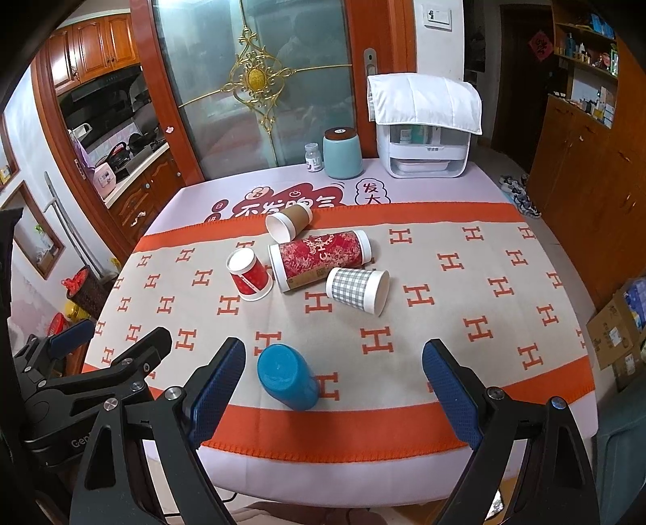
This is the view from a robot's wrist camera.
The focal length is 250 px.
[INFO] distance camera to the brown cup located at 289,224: 49.6 centimeters
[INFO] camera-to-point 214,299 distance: 46.4 centimeters
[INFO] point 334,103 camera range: 67.8 centimeters
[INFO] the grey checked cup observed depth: 37.2 centimeters
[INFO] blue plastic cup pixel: 288,378
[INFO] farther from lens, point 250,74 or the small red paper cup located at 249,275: point 250,74
